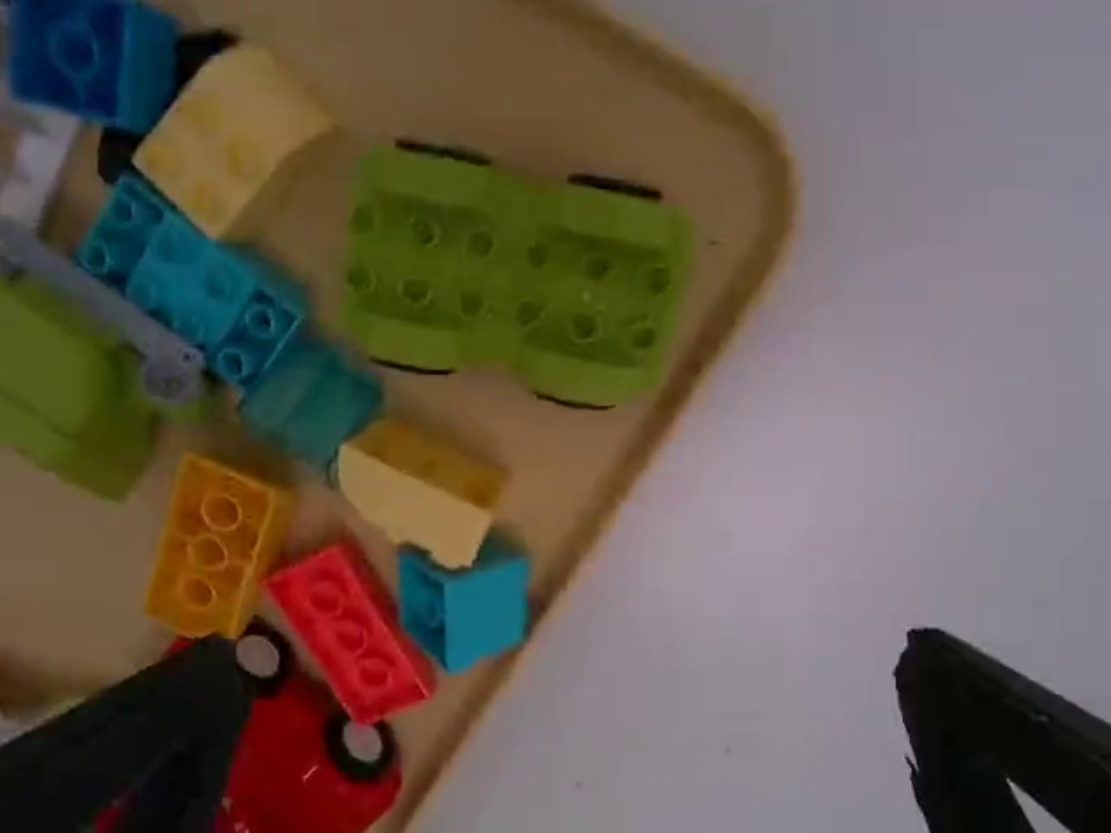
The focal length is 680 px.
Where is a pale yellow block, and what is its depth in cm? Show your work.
Pixel: (231, 139)
Endpoints: (169, 197), (291, 75)
Size in pixels = √((291 − 169)² + (197 − 75)²) = 173 px
Actual size ≈ 4.9 cm
Depth = focal length × actual size / size in pixels = 680 × 4.9 / 173 = 19.3 cm
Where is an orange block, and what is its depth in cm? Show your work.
Pixel: (216, 547)
Endpoints: (161, 538), (269, 566)
Size in pixels = √((269 − 161)² + (566 − 538)²) = 112 px
Actual size ≈ 3.4 cm
Depth = focal length × actual size / size in pixels = 680 × 3.4 / 112 = 20.6 cm
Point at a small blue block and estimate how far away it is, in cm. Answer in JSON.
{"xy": [464, 604], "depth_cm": 20.7}
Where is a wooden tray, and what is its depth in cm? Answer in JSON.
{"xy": [776, 162], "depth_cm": 18.8}
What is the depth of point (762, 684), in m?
0.24
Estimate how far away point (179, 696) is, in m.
0.08
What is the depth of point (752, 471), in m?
0.22
